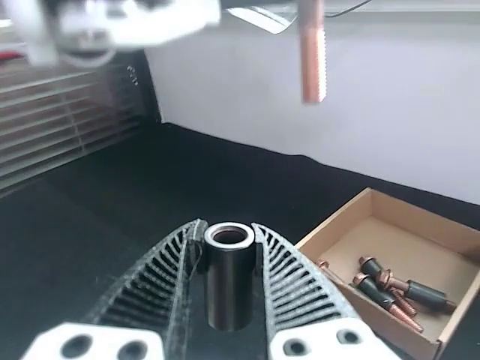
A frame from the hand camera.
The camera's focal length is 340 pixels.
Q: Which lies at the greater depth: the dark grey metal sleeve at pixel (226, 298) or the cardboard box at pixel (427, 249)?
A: the cardboard box
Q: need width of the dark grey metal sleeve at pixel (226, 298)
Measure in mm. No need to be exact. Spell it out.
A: eighteen millimetres
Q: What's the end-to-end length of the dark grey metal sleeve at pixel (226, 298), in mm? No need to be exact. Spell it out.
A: forty-one millimetres
